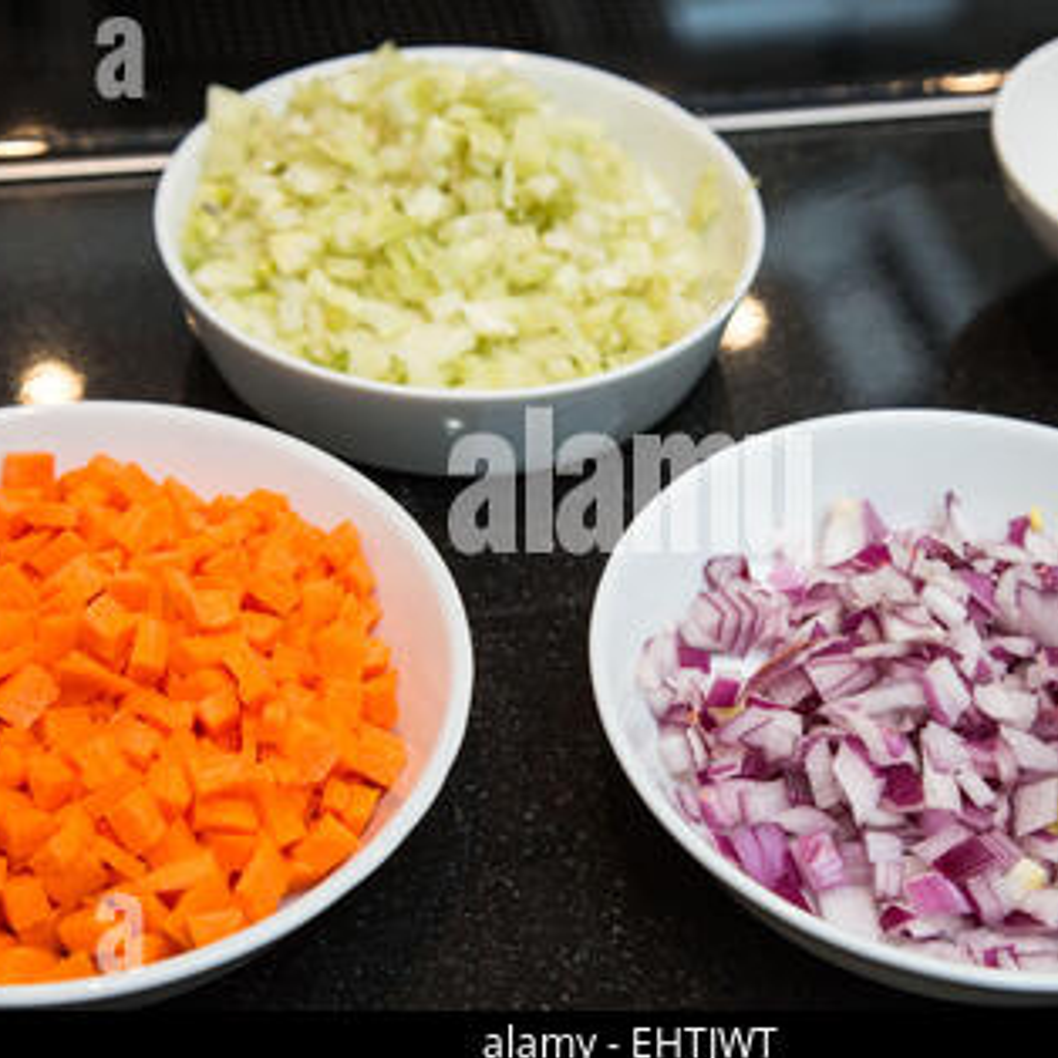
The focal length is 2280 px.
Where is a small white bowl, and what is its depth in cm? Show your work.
Pixel: (500, 412)
Edge pixels: (224, 372), (756, 210)
Apparent size = √((756 − 224)² + (372 − 210)²) = 556 px
Real size ≈ 14.3 cm
Distance = focal length × real size ÷ apparent size = 2280 × 14.3 ÷ 556 = 58.6 cm
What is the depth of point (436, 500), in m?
0.602
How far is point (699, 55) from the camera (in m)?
0.737
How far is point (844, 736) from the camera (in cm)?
51.3
